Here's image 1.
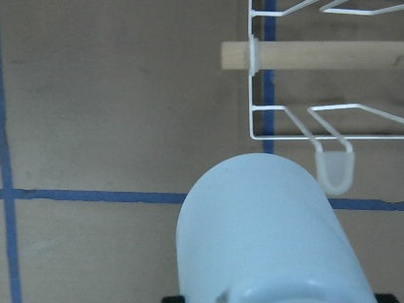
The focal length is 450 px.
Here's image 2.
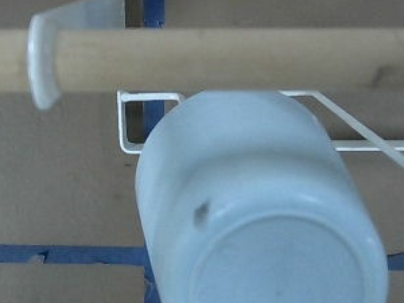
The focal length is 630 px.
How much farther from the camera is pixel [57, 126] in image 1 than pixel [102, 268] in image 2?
11.9 cm.
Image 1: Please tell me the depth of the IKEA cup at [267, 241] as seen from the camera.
13.1 cm.
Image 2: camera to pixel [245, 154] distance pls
16.6 cm.
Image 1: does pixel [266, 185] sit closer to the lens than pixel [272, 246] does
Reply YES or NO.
NO.
